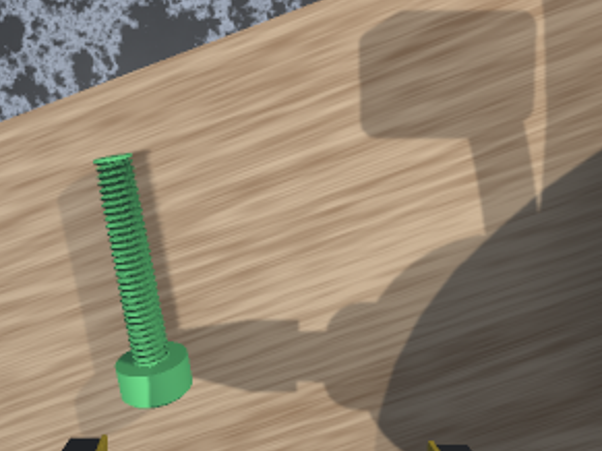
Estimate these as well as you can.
Operator: Of the point at [61, 334] and the point at [23, 1], which one is farther from the camera? Answer in JSON.
Robot: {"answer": "point at [23, 1]"}
Operator: Along the viewing direction, how far away is the point at [495, 232]? (Unit: cm) Answer in JSON.
Robot: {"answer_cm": 18.2}
Operator: What's the range from the camera to the point at [493, 408]? (Unit: cm) Answer in JSON.
Robot: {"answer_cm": 19.7}
Operator: From where this photo was taken, how far away is the point at [127, 255]? (Unit: cm) Answer in JSON.
Robot: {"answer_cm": 14.7}
Operator: What depth would a depth sensor at the camera report for the point at [212, 269]? (Unit: cm) Answer in JSON.
Robot: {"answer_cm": 16.9}
